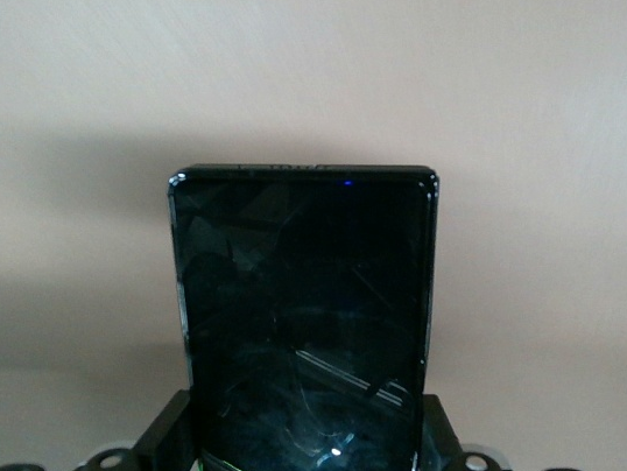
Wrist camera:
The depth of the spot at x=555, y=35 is 0.19 m.
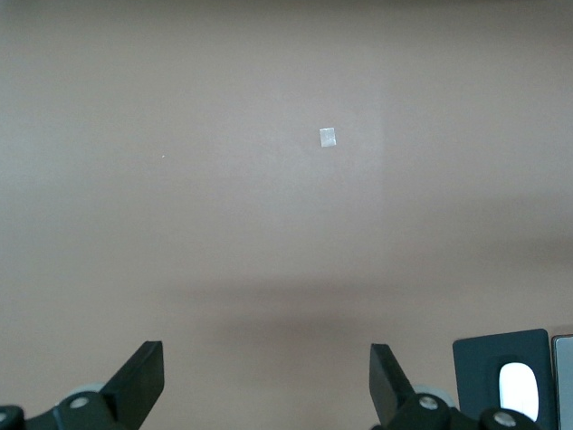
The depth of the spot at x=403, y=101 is 0.58 m.
